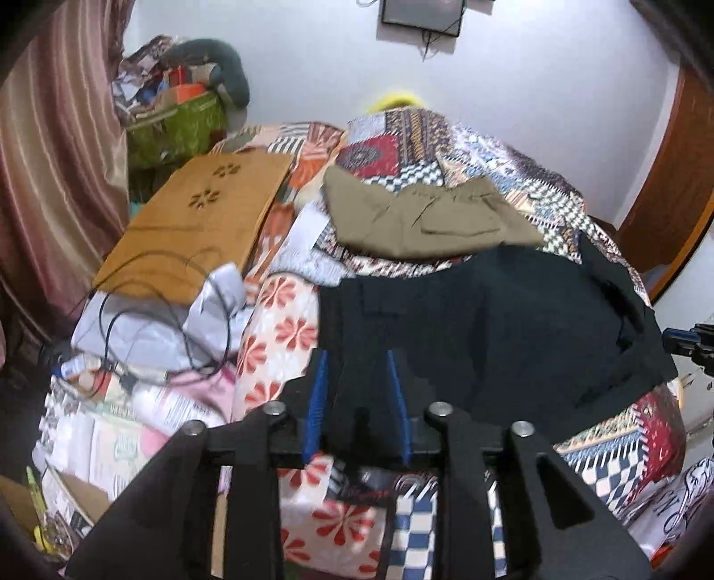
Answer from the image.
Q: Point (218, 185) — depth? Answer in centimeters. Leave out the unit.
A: 55.7
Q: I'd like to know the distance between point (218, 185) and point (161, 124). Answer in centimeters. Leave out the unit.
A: 88.7
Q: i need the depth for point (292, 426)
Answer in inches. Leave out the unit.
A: 2.8
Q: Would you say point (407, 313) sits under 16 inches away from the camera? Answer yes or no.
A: yes
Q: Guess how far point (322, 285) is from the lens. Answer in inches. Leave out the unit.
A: 11.3
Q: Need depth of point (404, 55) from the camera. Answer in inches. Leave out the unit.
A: 40.9
